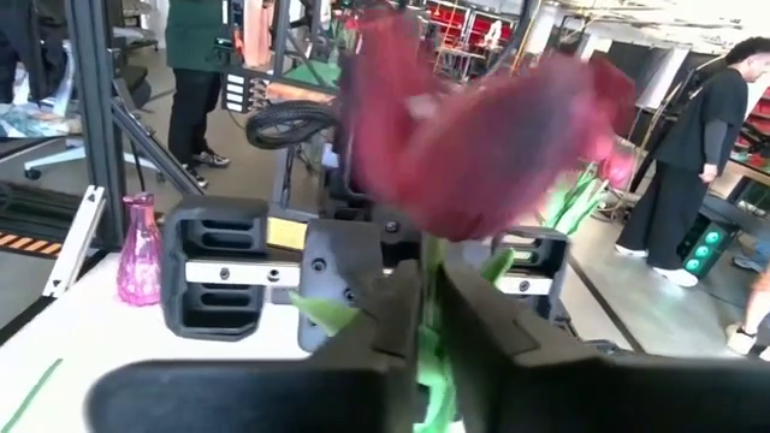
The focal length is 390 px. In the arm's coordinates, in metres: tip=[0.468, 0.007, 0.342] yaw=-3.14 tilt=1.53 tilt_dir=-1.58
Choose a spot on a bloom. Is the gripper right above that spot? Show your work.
Bloom: at (483, 132)
Spot straight below the gripper: (421, 279)
Gap right in the image ≈ 0.002 m
Gap up in the image ≈ -0.007 m, ignoring height (the point only appears above the landing spot because of the viewpoint)
Image right, in the arm's axes = (cos(yaw), sin(yaw)) = (cos(-3.14), sin(-3.14)) = (-1.000, -0.002)
Image up, in the arm's axes = (-sin(yaw), cos(yaw)) = (0.002, -1.000)
Move = gap right * image right + gap up * image up = 0.002 * (-1.000, -0.002) + (-0.007) * (0.002, -1.000) = (-0.002, 0.007) m
Goal = tip + move = (0.468, 0.007) + (-0.002, 0.007) = (0.466, 0.014) m
Length of the move = sqrt((-0.002)^2 + 0.007^2) = 0.007 m
Lined up (within 0.02 m)? 0.007 < 0.02, so yes
